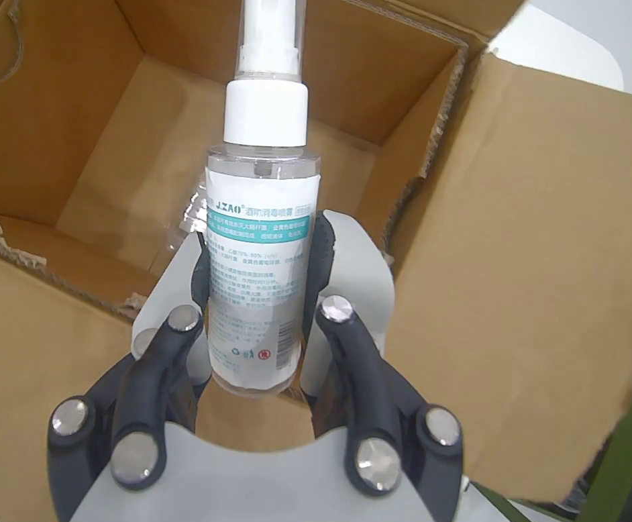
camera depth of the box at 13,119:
0.205 metres
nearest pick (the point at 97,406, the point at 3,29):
the point at 97,406
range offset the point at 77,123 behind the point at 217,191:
0.169 metres
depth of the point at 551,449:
0.176 metres
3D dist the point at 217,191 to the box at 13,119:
0.241 metres
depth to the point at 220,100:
0.336 metres
